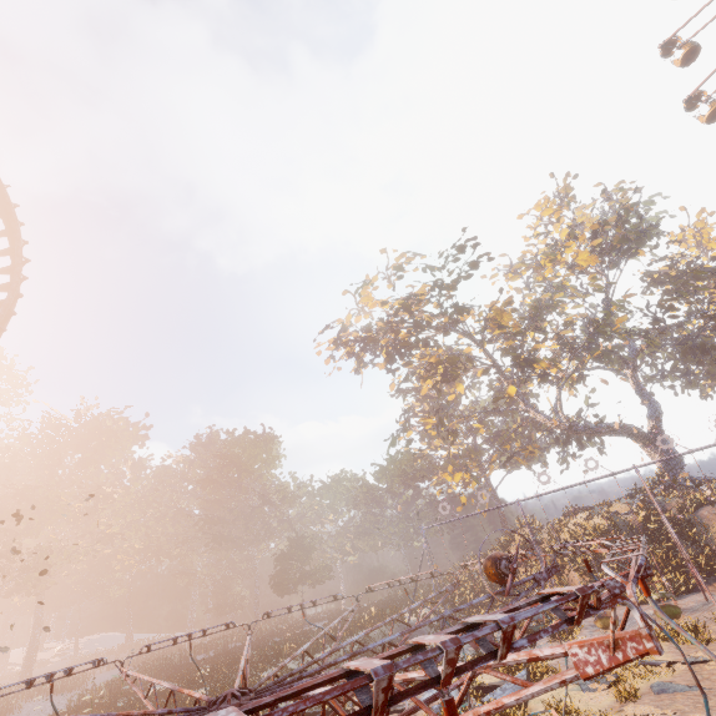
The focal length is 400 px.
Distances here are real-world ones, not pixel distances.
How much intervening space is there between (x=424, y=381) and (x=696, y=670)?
25159 mm

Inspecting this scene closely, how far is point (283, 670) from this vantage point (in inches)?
810

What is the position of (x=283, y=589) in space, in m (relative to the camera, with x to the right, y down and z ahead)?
(-7.90, 24.56, 42.76)

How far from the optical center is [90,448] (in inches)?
2467

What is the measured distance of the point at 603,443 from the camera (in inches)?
1427

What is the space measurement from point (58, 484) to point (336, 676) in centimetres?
6751

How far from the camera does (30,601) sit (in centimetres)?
6656

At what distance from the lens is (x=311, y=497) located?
6439 centimetres

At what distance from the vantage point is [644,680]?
1234 cm

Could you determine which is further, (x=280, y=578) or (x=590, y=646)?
(x=280, y=578)

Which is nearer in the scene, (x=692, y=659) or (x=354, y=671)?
(x=354, y=671)

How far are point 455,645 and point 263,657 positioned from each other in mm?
32418

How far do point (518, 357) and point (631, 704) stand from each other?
67.8ft

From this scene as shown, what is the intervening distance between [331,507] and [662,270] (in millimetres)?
60931

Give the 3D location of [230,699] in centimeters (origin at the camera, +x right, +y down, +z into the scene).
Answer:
(-151, 402, 476)

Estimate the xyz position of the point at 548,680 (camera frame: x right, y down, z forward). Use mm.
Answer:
(1115, 1890, 2396)

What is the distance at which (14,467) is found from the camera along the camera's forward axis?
50.8 meters

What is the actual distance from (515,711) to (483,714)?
12745mm

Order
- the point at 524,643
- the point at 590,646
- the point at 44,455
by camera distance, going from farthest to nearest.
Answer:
the point at 44,455 > the point at 590,646 > the point at 524,643

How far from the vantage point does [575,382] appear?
39236 millimetres

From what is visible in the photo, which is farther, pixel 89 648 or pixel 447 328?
pixel 89 648

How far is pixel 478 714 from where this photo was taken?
2663 millimetres

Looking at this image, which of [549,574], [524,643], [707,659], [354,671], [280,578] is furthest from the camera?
[280,578]
